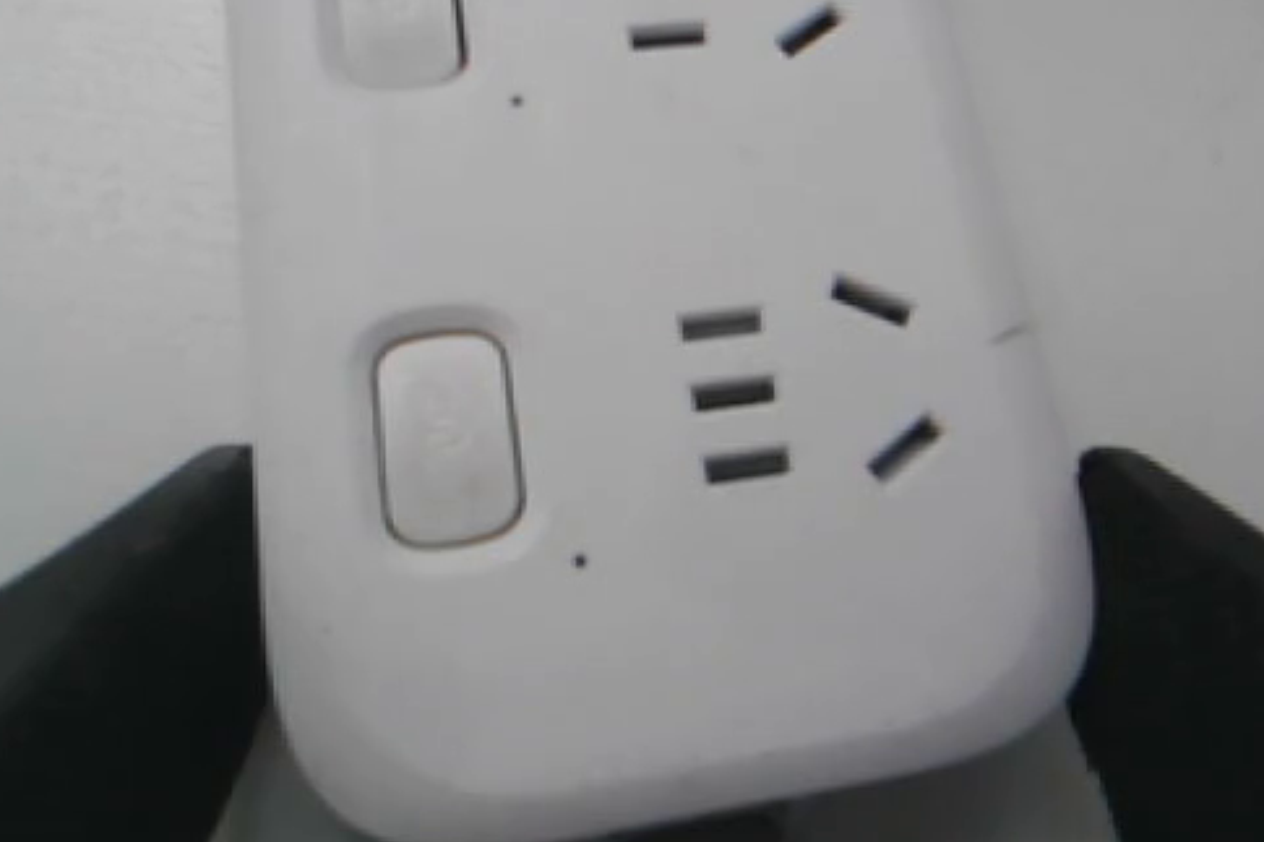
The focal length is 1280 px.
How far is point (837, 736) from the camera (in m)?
0.094
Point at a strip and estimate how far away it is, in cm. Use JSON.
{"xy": [647, 207], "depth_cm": 10.6}
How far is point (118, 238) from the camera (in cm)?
13.8
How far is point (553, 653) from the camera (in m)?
0.094
